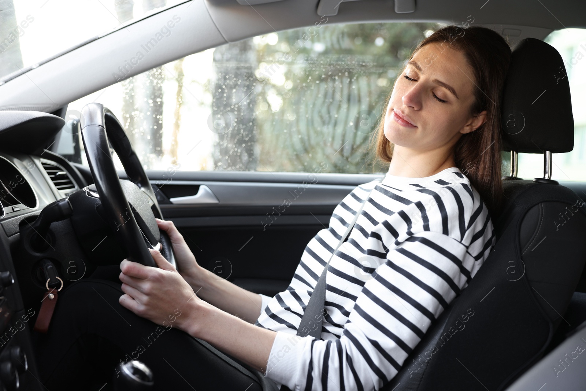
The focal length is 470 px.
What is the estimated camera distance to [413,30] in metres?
2.34

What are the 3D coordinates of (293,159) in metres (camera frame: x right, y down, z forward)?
(0.00, -0.18, 2.35)

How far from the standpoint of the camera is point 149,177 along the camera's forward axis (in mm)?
1963

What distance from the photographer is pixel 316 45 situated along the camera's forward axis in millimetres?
2637

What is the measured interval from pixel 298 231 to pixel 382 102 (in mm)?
605

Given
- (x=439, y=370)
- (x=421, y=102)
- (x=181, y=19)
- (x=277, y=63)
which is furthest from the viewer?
(x=277, y=63)

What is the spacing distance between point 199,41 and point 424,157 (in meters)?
0.77

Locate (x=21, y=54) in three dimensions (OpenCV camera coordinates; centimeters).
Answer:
(-74, -38, 128)

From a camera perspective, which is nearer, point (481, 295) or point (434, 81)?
point (481, 295)

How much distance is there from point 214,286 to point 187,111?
139 cm

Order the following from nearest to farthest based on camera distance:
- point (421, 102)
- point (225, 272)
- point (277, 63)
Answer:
point (421, 102)
point (225, 272)
point (277, 63)

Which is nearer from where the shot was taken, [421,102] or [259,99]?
[421,102]

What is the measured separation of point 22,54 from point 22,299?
2.37ft

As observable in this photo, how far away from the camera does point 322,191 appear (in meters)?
1.96

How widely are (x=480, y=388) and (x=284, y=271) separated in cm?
103

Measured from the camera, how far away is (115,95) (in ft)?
6.34

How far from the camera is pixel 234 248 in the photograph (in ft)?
5.95

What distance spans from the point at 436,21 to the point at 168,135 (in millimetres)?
1372

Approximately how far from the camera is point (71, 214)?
959mm

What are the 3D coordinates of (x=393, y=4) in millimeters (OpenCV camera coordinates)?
(313, -595, 1472)

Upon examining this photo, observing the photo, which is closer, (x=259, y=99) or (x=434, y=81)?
(x=434, y=81)

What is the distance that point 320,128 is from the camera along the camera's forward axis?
2.64 m

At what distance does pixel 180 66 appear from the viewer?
7.06 feet
